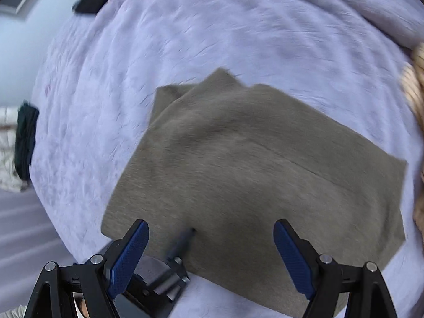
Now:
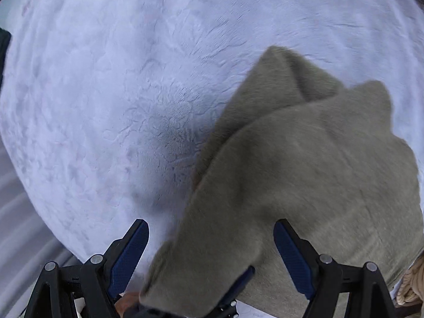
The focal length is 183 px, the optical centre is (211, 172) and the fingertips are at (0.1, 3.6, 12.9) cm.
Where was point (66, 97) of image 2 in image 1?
[83, 142]
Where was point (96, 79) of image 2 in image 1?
[98, 129]
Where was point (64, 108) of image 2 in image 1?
[82, 149]
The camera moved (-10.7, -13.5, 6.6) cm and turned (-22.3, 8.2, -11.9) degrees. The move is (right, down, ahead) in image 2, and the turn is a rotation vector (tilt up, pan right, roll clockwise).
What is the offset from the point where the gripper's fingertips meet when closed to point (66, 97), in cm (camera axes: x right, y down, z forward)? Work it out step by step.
Match in image 1: (83, 142)
Lens distortion: too large to triangulate
Depth ≈ 14.4 cm
Right of the camera ≈ -16.5 cm
Down from the camera ≈ -8.5 cm
From the fingertips = (right, down, depth) - fingertips = (-16.5, -8.5, 14.4) - (0.1, 3.6, 12.9) = (-16.6, -12.1, 1.5) cm
Between the fingers? no
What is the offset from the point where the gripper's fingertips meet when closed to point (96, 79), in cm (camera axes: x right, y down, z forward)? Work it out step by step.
Match in image 1: (98, 129)
Lens distortion: too large to triangulate
Depth ≈ 13.2 cm
Right of the camera ≈ -11.1 cm
Down from the camera ≈ -8.9 cm
From the fingertips = (right, down, depth) - fingertips = (-11.1, -8.9, 13.2) - (0.1, 3.6, 12.9) = (-11.2, -12.5, 0.3) cm
Between the fingers? no
